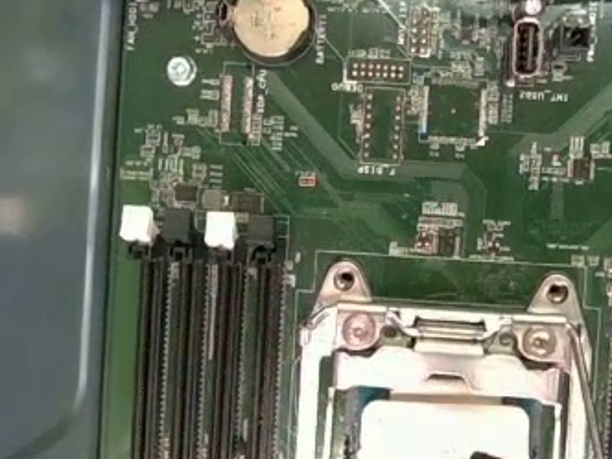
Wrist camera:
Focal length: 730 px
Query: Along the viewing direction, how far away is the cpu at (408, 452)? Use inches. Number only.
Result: 7.3
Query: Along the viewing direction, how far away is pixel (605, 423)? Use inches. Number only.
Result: 7.3
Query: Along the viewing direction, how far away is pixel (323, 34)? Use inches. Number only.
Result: 7.6
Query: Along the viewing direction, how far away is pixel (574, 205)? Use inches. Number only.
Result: 7.3
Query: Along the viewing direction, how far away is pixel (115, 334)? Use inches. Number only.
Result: 8.0
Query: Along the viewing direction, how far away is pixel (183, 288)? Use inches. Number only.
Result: 7.8
